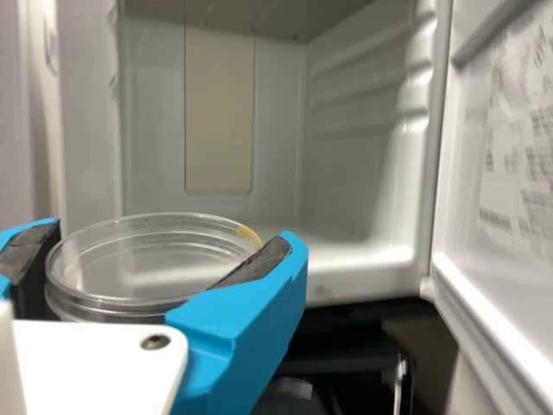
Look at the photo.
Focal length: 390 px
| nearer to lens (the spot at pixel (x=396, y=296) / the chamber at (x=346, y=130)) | the spot at pixel (x=396, y=296) |
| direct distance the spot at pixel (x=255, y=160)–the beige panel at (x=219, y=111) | 9 cm |
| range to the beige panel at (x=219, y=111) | 57 cm |
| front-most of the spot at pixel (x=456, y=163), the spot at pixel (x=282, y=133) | the spot at pixel (x=456, y=163) |
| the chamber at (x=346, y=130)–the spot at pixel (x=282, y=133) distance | 15 cm |
